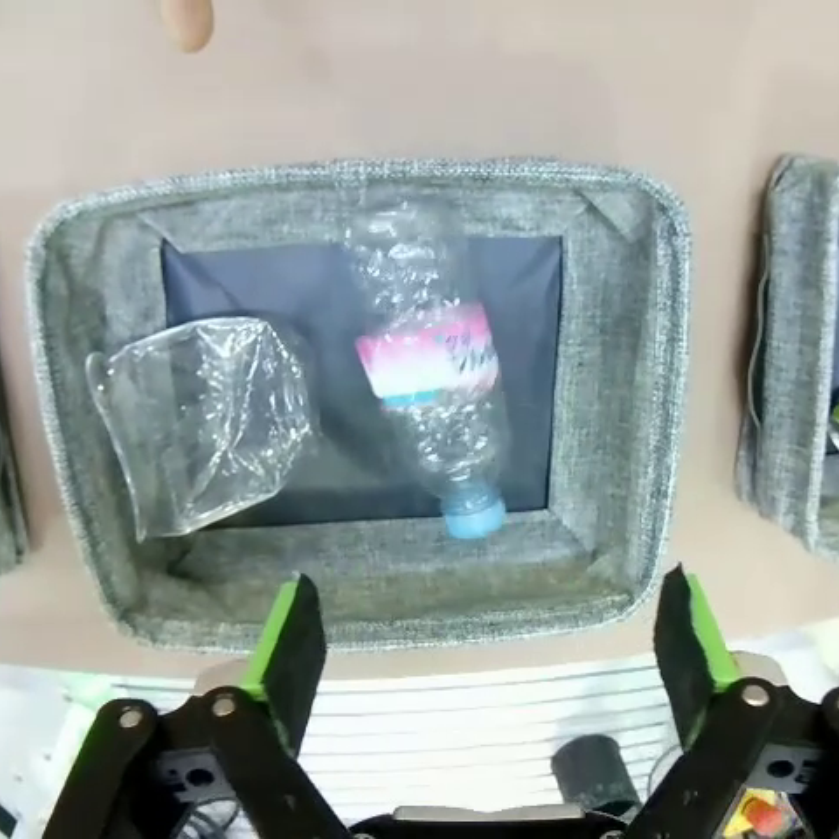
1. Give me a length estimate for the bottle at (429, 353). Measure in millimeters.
About 174 millimeters
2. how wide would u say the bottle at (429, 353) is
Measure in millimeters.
About 59 millimeters
